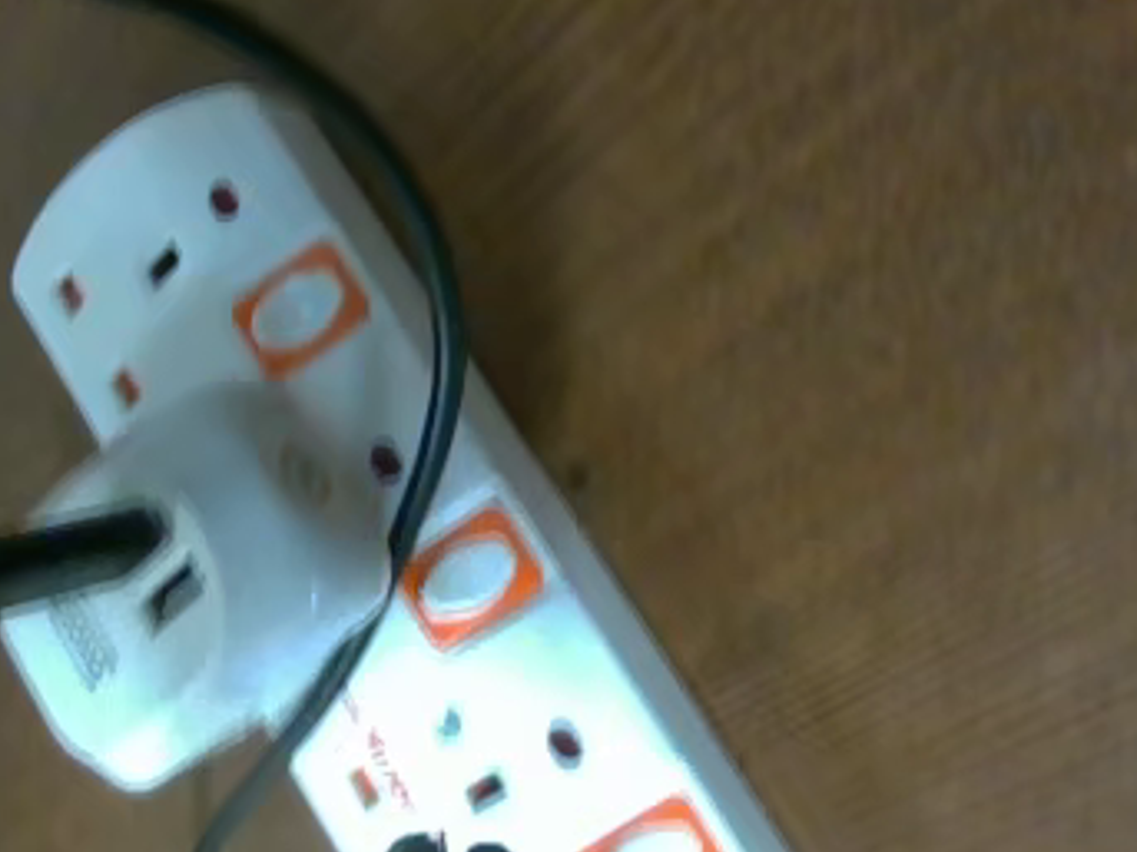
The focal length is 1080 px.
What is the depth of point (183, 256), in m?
0.193
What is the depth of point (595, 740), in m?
0.169
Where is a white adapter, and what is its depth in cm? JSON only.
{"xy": [164, 661], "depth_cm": 16.2}
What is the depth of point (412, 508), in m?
0.174
